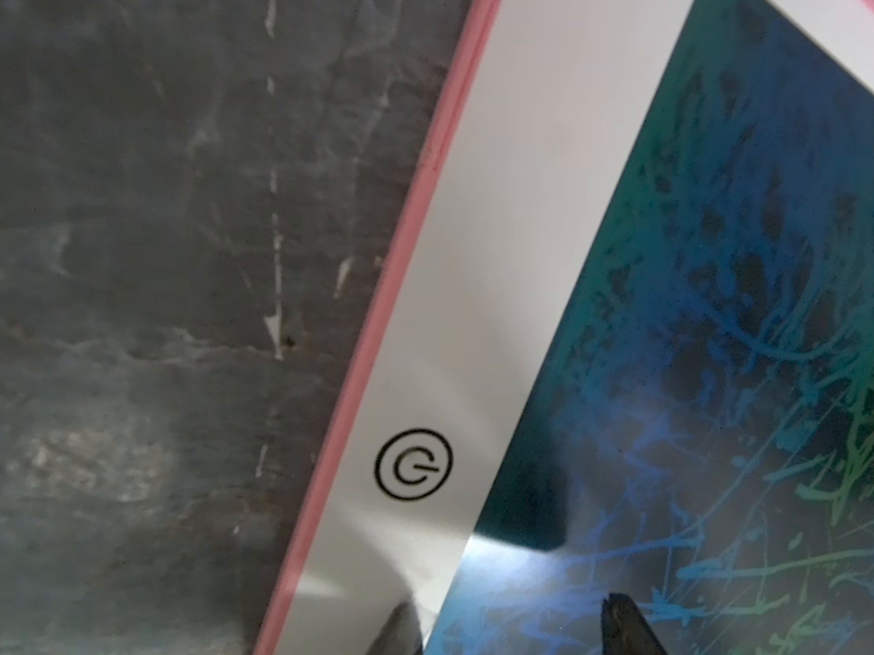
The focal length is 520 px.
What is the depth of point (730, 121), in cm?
8.7
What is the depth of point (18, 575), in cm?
7.4
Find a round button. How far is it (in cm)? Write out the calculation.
Location: (412, 468)
Endpoints: (377, 483), (449, 447)
Span in the image = √((449 − 377)² + (483 − 447)²) = 80 px
True span ≈ 1.3 cm
Depth = focal length × true span ÷ span in the image = 520 × 1.3 ÷ 80 = 8.4 cm
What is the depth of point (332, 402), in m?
0.08
